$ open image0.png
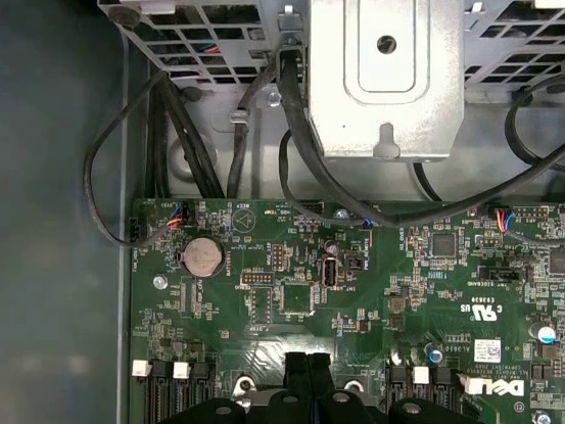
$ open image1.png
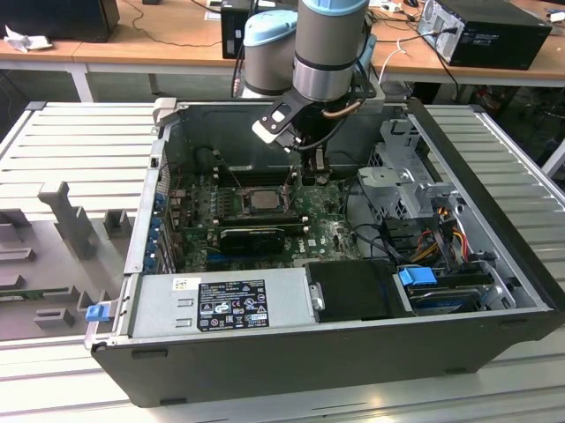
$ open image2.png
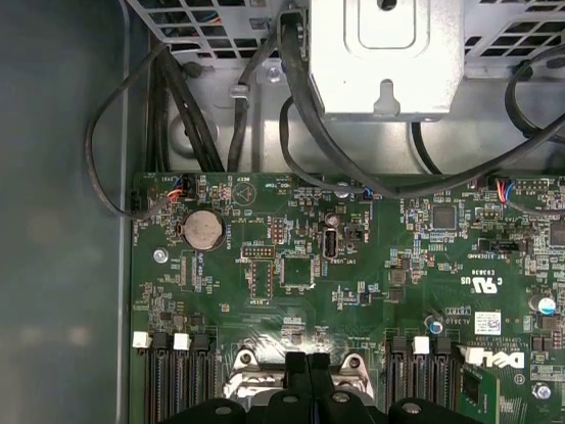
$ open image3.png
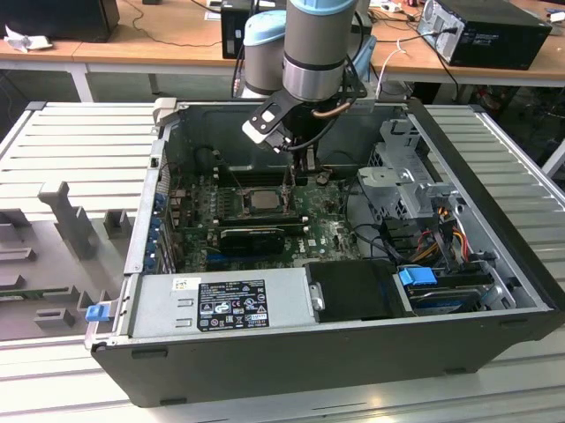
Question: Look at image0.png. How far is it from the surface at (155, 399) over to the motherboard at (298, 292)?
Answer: Approximately 9.3 cm.

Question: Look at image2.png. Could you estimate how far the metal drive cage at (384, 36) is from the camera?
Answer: That's 12.7 cm.

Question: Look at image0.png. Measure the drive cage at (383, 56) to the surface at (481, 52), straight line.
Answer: Roughly 7.2 cm in a straight line.

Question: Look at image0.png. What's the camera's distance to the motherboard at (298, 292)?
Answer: Its depth is about 20.9 cm.

